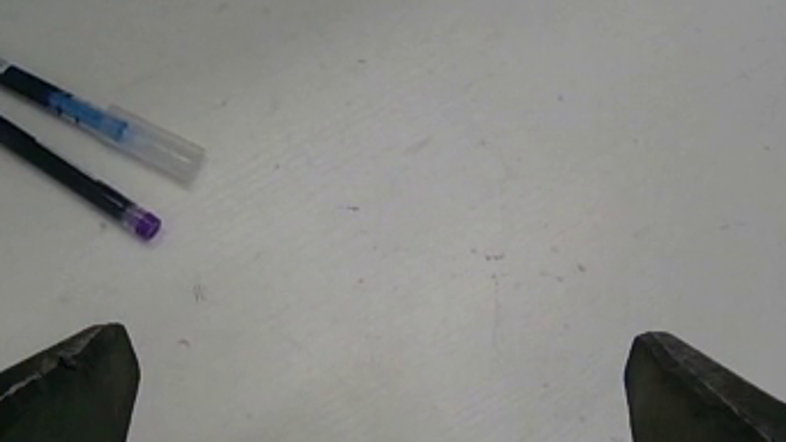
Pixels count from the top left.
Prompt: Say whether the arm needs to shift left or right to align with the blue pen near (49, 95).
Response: Left

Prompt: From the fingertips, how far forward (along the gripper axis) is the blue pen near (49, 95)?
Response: About 18.3 cm

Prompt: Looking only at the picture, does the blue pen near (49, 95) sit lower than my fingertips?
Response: No

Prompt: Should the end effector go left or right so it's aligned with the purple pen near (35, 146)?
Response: Left

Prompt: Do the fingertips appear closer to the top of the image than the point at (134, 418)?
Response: Yes

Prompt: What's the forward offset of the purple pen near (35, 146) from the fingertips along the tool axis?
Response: About 16.4 cm

